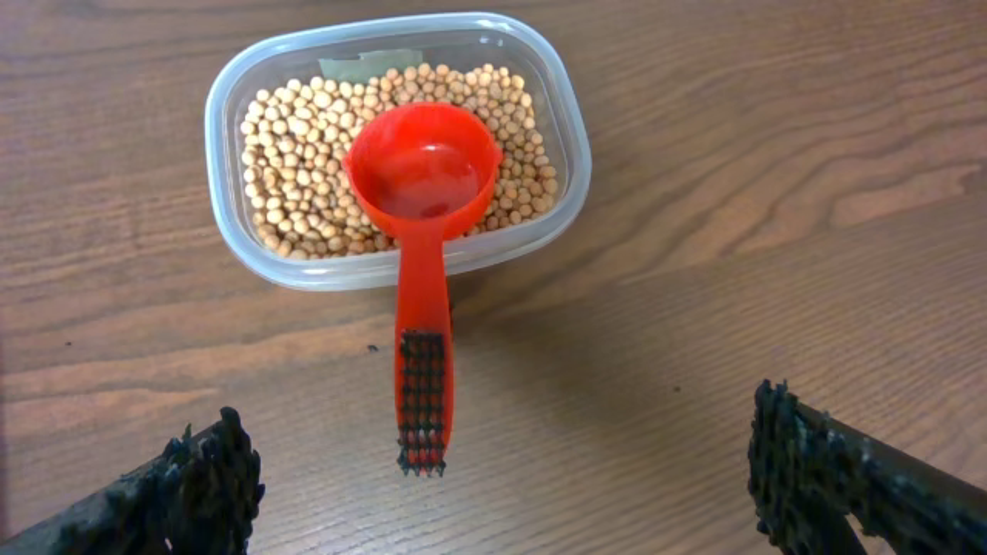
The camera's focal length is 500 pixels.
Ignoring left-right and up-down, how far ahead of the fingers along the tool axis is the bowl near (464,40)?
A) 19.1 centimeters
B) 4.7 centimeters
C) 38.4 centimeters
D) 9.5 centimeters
A

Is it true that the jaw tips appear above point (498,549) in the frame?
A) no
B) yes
B

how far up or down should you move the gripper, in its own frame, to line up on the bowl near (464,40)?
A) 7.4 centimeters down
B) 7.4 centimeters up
B

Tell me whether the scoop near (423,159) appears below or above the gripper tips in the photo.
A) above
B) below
A

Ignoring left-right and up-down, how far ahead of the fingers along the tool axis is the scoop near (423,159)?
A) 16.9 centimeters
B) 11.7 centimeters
A

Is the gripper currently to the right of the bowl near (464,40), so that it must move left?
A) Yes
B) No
A

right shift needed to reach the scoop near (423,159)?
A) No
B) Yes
A

